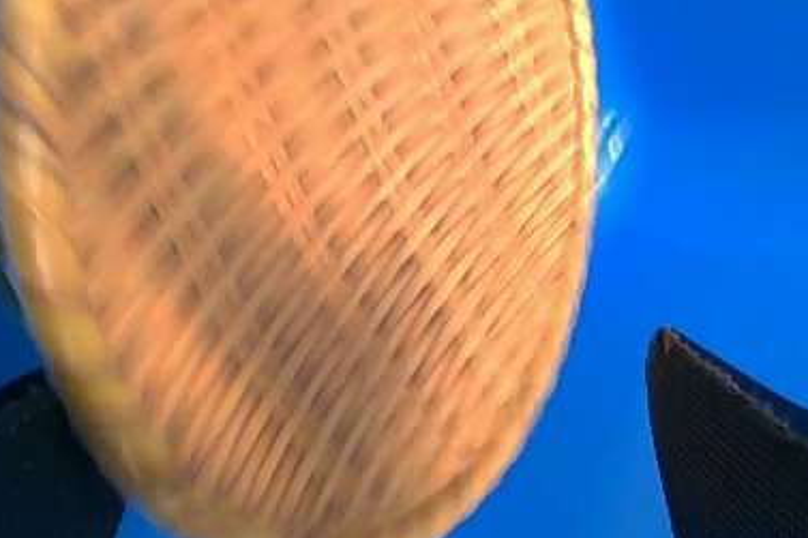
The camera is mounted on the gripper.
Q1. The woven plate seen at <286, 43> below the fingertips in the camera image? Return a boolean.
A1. false

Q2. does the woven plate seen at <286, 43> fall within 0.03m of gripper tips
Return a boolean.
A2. false

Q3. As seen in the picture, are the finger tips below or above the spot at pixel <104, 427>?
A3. above

